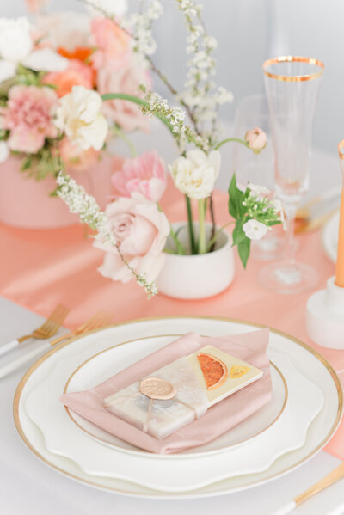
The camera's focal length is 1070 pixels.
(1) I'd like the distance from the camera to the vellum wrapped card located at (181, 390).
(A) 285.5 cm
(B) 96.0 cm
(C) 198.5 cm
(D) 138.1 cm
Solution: (B) 96.0 cm
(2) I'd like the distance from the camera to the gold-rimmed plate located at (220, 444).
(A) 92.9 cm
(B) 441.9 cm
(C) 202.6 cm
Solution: (A) 92.9 cm
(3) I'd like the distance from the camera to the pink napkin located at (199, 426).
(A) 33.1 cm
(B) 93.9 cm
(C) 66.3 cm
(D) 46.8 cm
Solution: (B) 93.9 cm
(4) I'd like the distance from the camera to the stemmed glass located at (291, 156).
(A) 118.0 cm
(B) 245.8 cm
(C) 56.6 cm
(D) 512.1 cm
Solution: (A) 118.0 cm
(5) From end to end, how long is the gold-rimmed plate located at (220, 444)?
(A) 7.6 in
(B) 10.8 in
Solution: (A) 7.6 in
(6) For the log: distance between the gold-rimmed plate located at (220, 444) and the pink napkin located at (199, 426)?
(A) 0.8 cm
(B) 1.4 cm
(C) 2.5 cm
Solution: (C) 2.5 cm
